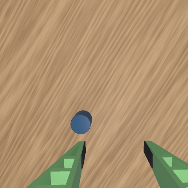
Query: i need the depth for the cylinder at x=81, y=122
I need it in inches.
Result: about 8.2 in
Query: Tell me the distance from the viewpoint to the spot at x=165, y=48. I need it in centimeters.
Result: about 21.5 cm
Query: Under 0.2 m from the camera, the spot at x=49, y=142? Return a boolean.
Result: false
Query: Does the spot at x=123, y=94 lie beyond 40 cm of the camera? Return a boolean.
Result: false
